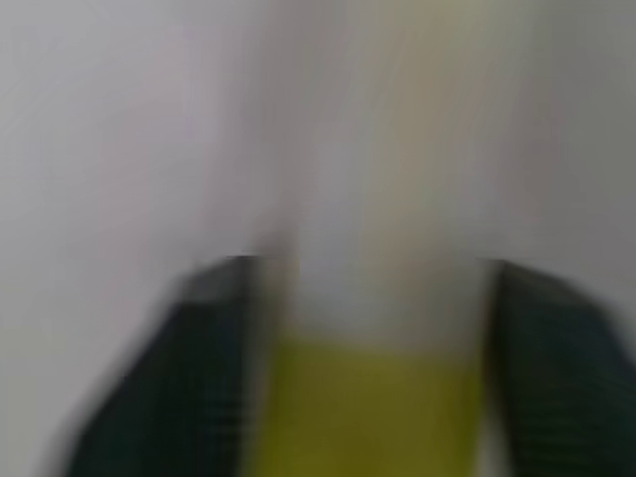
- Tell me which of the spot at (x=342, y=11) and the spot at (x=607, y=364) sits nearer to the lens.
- The spot at (x=607, y=364).
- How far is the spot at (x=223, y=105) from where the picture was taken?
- About 10.9cm.
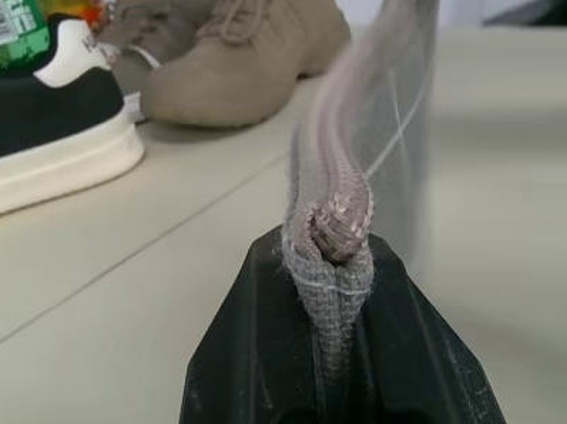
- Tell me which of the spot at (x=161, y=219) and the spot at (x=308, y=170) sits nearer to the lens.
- The spot at (x=308, y=170).
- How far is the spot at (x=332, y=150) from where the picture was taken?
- About 7.8cm.
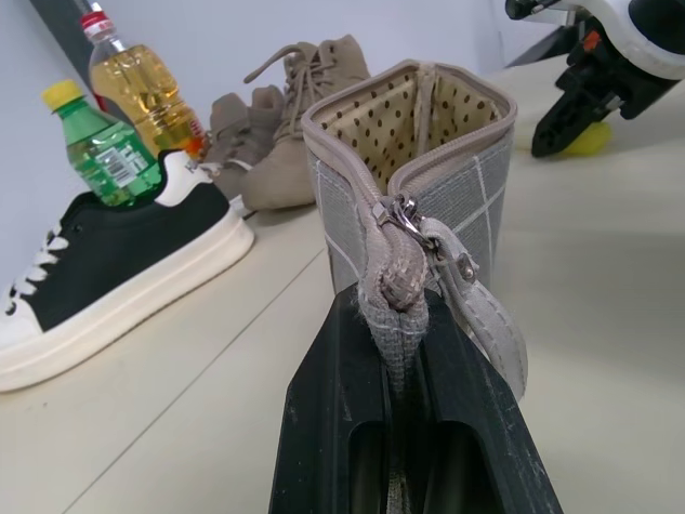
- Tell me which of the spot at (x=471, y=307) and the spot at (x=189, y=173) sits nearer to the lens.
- The spot at (x=471, y=307).
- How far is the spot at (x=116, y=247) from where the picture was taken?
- About 35.3cm.
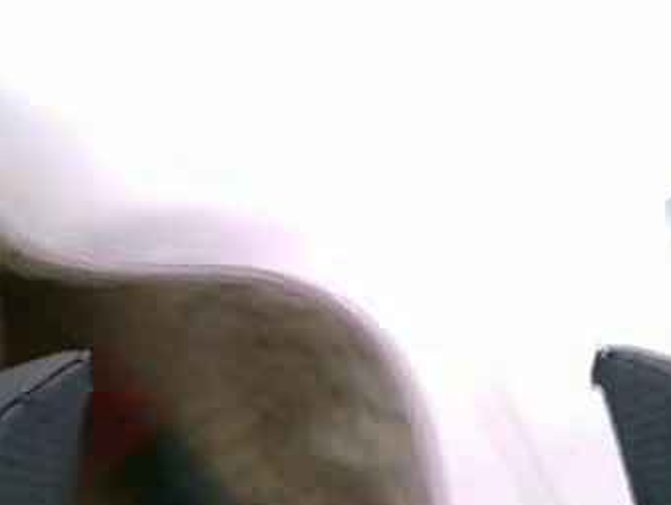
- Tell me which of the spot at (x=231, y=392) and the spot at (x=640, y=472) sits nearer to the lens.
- The spot at (x=640, y=472).
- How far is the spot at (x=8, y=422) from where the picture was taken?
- About 7.0cm.
